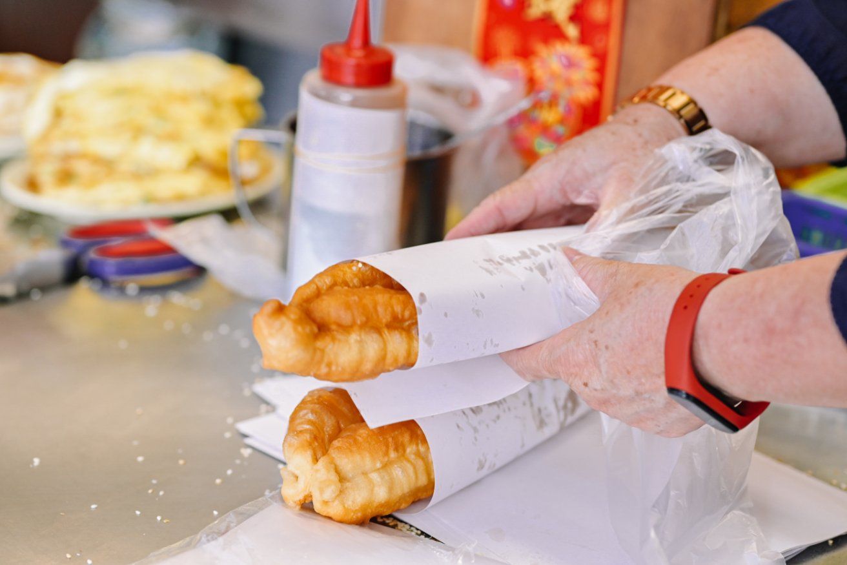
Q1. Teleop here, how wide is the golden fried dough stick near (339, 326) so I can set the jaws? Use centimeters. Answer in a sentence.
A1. The golden fried dough stick near (339, 326) is approximately 5.6cm in width.

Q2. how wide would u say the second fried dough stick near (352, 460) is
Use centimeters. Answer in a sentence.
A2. The second fried dough stick near (352, 460) is approximately 5.2cm in width.

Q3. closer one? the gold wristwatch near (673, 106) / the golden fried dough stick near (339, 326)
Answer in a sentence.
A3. From the camera's viewpoint, the closer of the gold wristwatch near (673, 106) and the golden fried dough stick near (339, 326) is the golden fried dough stick.

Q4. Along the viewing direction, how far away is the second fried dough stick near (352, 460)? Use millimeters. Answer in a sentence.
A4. The distance between the lens and the second fried dough stick near (352, 460) is 683mm.

